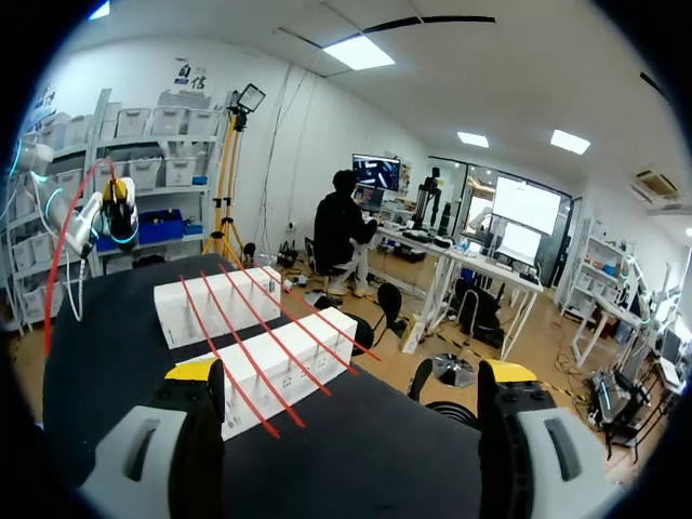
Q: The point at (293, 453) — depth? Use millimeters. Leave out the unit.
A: 219
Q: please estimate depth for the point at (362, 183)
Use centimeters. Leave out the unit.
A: 257.6
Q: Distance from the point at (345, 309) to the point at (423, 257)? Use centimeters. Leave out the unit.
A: 259.4
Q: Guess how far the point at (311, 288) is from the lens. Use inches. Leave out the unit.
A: 91.1
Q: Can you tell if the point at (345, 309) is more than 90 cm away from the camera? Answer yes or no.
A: Yes.
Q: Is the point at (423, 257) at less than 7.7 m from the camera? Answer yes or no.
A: Yes.
